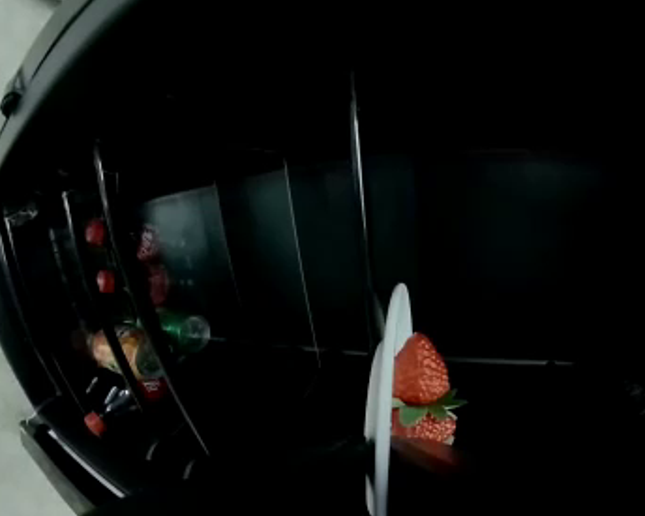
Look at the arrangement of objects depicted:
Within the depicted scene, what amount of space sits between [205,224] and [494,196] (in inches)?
14.83

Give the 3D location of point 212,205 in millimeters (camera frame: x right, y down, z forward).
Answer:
(-153, -74, 398)

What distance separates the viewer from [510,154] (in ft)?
0.807

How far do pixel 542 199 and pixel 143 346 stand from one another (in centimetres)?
47.6

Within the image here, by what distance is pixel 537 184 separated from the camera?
0.241m

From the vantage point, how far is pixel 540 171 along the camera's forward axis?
236 mm

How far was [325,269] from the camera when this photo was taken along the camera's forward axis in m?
0.361

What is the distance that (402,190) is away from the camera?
302 millimetres

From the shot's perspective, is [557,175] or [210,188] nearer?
[557,175]

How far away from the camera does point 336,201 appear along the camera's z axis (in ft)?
1.084

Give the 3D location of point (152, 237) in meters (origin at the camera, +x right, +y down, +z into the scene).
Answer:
(-0.237, -0.033, 0.384)

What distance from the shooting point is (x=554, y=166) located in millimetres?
229

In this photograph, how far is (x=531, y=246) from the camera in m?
0.257

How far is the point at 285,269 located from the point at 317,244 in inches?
2.30

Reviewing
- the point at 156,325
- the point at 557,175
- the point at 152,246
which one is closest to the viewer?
the point at 156,325

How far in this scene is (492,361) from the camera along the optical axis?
31.2 centimetres

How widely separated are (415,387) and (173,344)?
0.338m

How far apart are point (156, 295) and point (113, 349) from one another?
0.136 m

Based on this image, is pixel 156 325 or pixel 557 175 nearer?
pixel 156 325

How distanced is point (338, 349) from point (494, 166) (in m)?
0.308

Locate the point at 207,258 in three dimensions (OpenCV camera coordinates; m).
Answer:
(-0.174, -0.002, 0.429)

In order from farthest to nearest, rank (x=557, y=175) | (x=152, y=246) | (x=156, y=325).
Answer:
(x=152, y=246), (x=557, y=175), (x=156, y=325)
